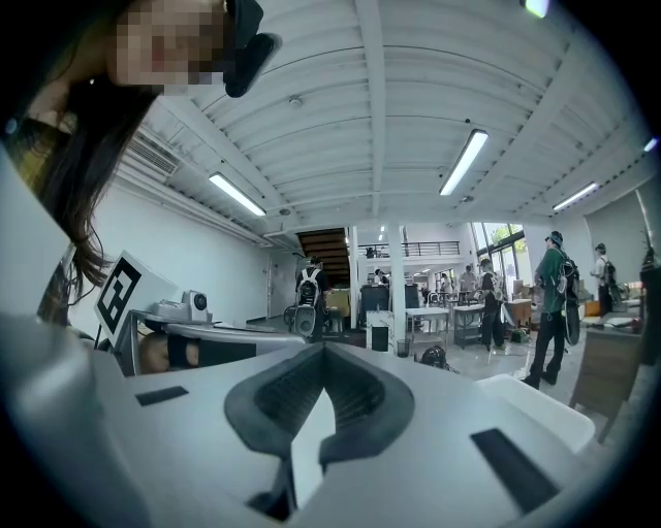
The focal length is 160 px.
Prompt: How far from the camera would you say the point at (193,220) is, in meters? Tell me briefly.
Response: The camera is 2.30 m from the point at (193,220).

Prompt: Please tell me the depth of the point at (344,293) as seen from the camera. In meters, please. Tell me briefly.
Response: Roughly 3.04 m.

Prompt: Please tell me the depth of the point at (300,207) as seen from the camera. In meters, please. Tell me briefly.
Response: I'd estimate 3.02 m.

